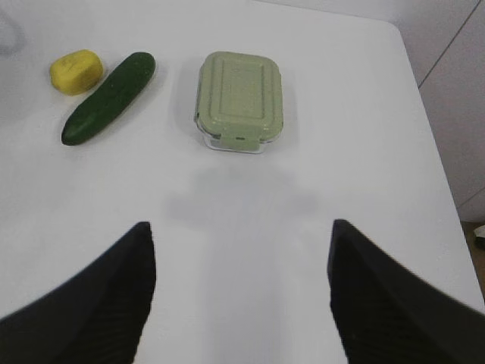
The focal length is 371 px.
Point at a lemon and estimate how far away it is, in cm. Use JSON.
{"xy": [76, 72], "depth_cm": 47.2}
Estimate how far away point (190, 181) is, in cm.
45.2
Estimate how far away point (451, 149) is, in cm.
91.5
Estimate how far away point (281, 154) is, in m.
0.493
